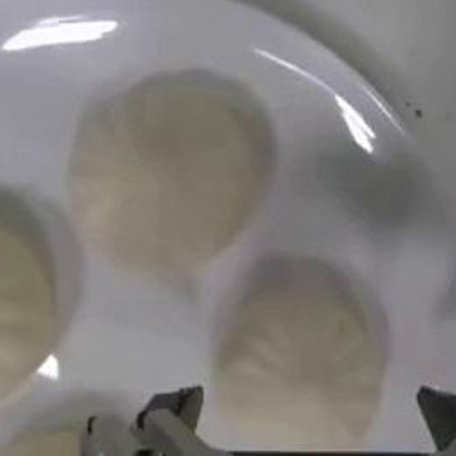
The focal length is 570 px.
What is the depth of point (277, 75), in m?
0.26
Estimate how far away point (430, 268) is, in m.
0.28
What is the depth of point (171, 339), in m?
0.27
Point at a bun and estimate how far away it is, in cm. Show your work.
Pixel: (170, 166)
Opposite edges: (104, 247), (234, 84)
Size in the image = sqrt((234 - 104)**2 + (247 - 84)**2) = 208 px
True size ~ 9.5 cm
Depth = focal length * true size / size in the image = 570 * 9.5 / 208 = 26.0 cm
